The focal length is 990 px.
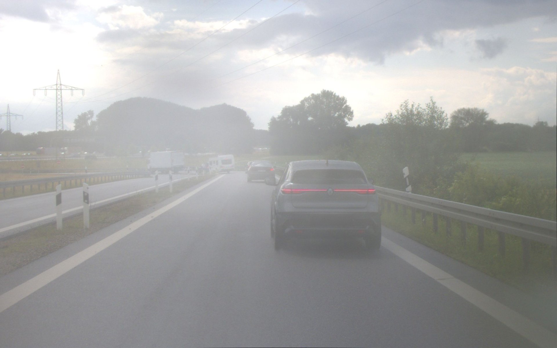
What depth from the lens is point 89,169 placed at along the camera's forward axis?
2274 cm

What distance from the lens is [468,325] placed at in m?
9.19

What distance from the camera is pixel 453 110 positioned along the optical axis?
39071 millimetres

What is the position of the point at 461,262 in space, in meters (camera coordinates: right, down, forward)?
(2.76, 1.36, 14.78)

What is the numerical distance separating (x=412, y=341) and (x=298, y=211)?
22.4 ft

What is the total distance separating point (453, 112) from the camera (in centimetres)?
3928

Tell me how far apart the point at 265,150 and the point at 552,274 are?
474cm

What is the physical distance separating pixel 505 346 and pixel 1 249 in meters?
12.1

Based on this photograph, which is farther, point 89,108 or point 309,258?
point 89,108

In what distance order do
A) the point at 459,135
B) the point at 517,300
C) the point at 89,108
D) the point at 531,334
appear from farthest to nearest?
the point at 459,135 → the point at 89,108 → the point at 517,300 → the point at 531,334

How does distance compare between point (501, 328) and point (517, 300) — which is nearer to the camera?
point (501, 328)

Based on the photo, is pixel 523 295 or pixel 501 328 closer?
pixel 501 328

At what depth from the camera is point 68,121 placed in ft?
73.8

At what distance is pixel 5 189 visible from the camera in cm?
4669

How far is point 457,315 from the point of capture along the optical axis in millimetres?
9895

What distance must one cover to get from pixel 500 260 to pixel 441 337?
20.8 ft

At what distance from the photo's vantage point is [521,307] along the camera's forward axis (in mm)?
10312

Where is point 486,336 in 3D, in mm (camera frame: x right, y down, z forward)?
(1841, 1444, 8711)

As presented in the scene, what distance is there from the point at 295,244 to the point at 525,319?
5976mm

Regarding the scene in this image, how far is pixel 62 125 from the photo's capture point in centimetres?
2243

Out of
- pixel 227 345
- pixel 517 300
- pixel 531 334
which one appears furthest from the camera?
pixel 517 300

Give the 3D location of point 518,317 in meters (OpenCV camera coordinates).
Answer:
(2.37, 1.43, 9.75)

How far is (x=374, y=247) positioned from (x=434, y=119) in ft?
83.3
